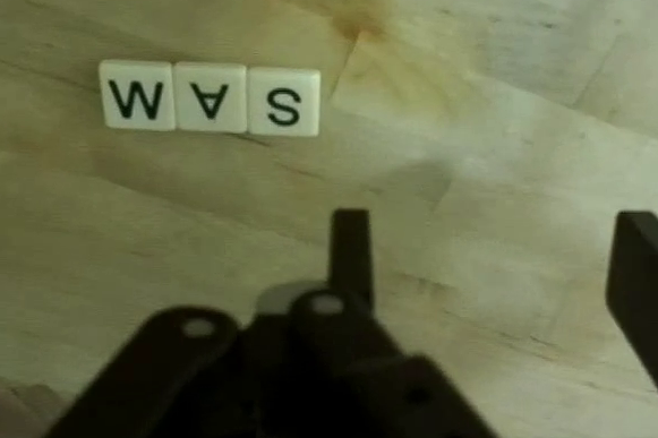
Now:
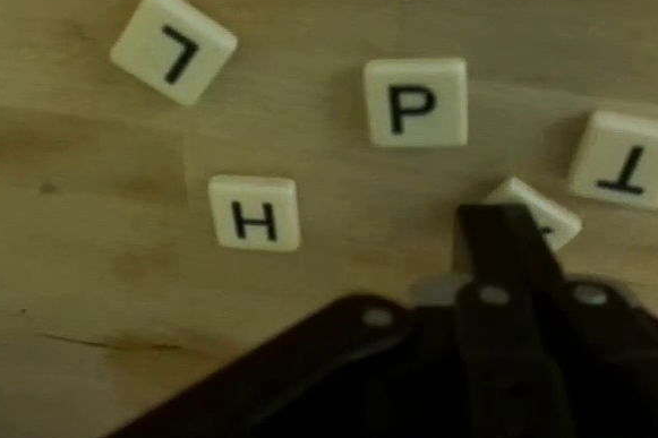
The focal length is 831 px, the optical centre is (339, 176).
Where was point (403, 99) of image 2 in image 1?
out of view
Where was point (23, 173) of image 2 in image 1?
out of view
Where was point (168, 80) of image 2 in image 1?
out of view
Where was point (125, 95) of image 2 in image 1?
out of view
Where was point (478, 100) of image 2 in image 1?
out of view
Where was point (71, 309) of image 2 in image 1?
out of view
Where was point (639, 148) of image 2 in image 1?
out of view
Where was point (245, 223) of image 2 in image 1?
out of view
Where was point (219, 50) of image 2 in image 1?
out of view
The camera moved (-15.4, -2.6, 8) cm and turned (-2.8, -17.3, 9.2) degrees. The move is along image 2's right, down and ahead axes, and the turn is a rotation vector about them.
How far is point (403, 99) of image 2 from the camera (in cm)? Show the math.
Match in image 1: out of view, so can't triangulate
Depth by eye: about 15.7 cm
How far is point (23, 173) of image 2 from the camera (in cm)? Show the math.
Match in image 1: out of view, so can't triangulate
Depth by eye: about 19.0 cm
